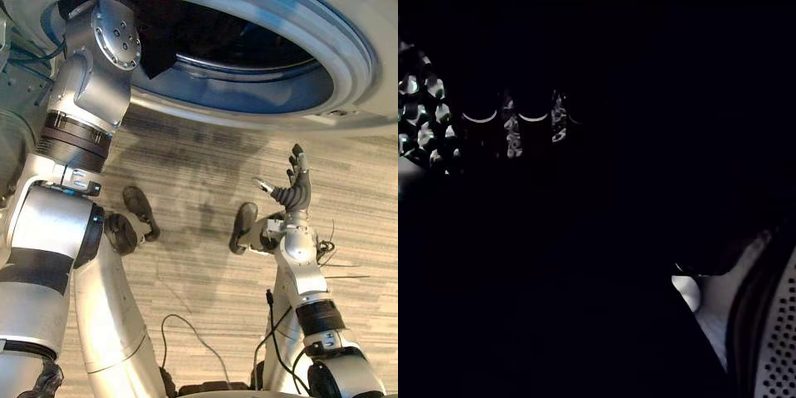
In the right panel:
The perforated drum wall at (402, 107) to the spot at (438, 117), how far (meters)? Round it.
About 0.01 m, straight-line.
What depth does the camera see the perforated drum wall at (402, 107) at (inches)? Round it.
Close to 3 in.
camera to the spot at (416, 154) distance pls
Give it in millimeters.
That's 81 mm.
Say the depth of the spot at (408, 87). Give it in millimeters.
I'd say 69 mm.
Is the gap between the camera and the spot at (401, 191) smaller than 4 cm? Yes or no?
no
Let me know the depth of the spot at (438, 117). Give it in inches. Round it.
That's 3 in.
